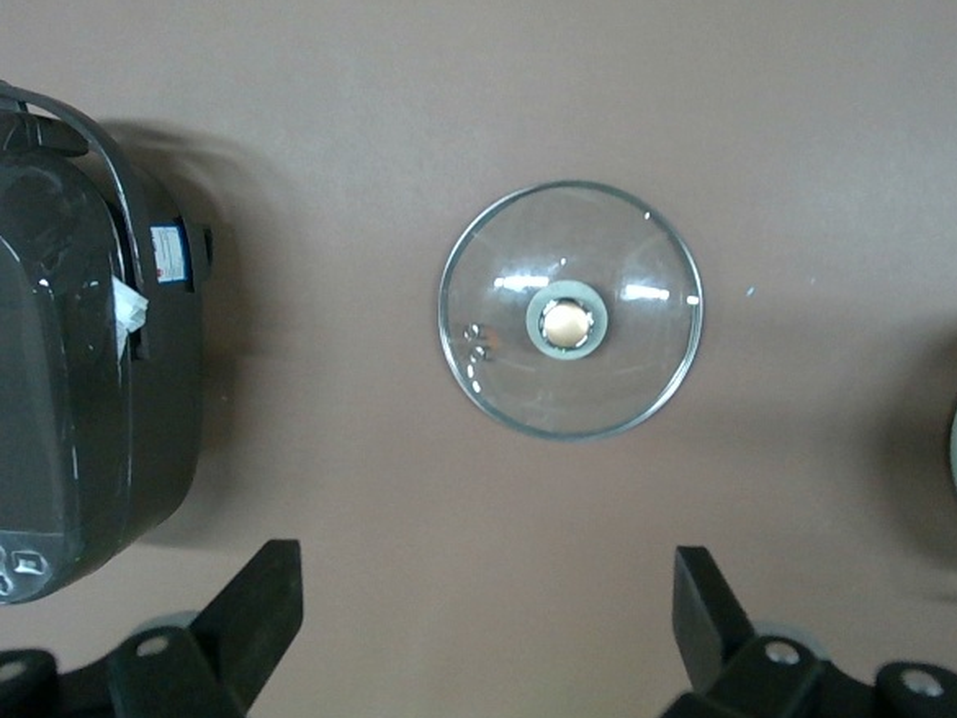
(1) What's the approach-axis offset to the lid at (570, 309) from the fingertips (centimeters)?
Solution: 37.3 centimeters
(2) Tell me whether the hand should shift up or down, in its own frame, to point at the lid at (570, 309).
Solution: up
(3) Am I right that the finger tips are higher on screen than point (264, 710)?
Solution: yes
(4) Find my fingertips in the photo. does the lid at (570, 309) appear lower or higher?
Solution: higher
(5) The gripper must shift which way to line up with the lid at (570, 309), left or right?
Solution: right
